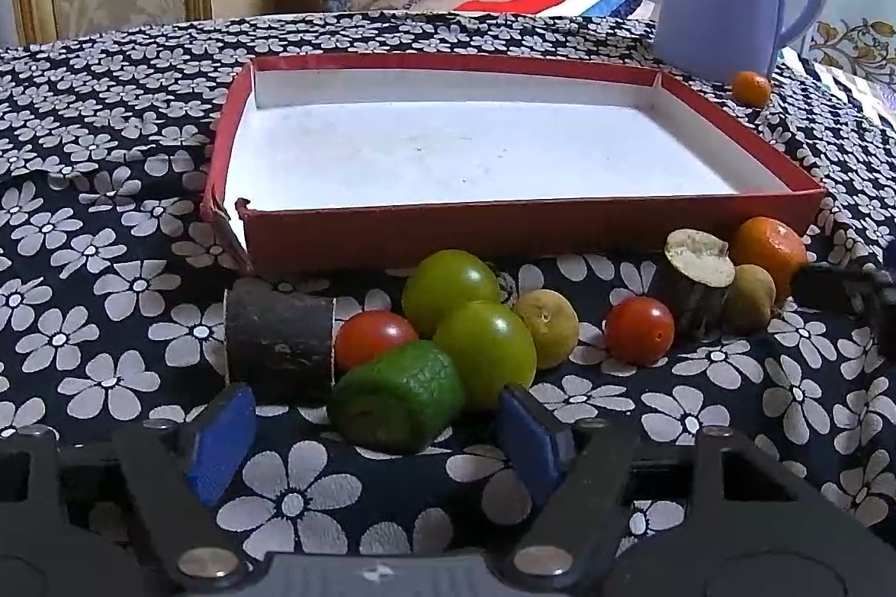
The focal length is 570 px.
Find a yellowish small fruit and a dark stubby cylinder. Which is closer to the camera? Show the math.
Yellowish small fruit: at (550, 316), depth ≈ 19.1 cm
Dark stubby cylinder: at (280, 339), depth ≈ 16.8 cm
Compare the depths: 16.8 < 19.1
Answer: dark stubby cylinder
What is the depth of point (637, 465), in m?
0.085
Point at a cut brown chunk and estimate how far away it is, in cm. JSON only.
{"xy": [695, 277], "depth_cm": 19.9}
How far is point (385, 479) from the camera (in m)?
0.141
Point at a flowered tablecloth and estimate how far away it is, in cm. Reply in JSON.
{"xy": [24, 277], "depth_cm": 22.5}
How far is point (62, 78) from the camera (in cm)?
45.9
